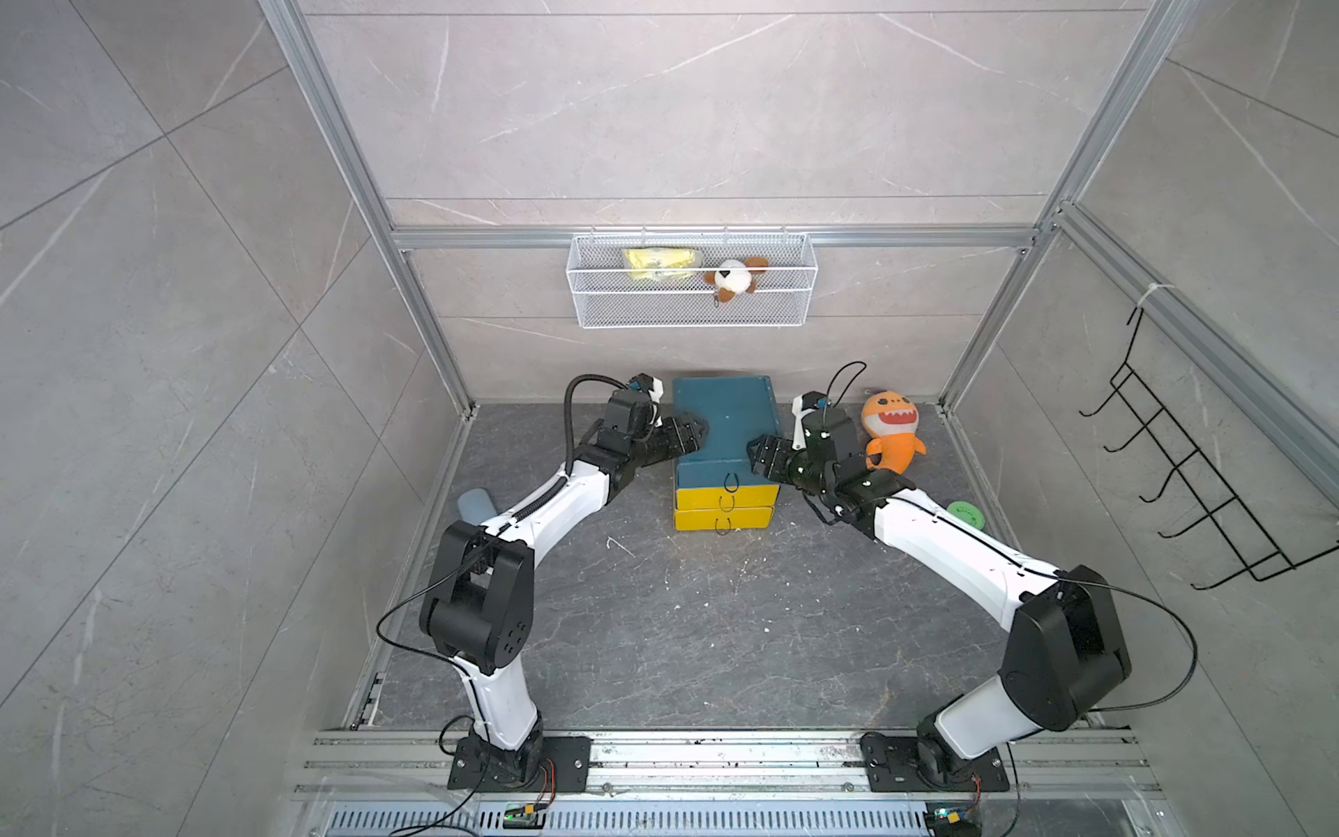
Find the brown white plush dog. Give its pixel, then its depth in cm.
(731, 278), 86.5 cm
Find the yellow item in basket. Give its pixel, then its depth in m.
(643, 264), 0.855 m
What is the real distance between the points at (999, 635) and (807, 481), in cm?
49.1
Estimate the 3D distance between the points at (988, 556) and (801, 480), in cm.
27.5
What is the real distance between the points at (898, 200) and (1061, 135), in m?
0.254
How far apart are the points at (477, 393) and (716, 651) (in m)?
0.836
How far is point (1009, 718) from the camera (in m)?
0.530
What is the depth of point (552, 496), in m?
0.579
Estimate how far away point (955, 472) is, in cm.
110.7
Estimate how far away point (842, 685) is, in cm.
82.6
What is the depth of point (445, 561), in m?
0.499
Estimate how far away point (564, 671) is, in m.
0.839
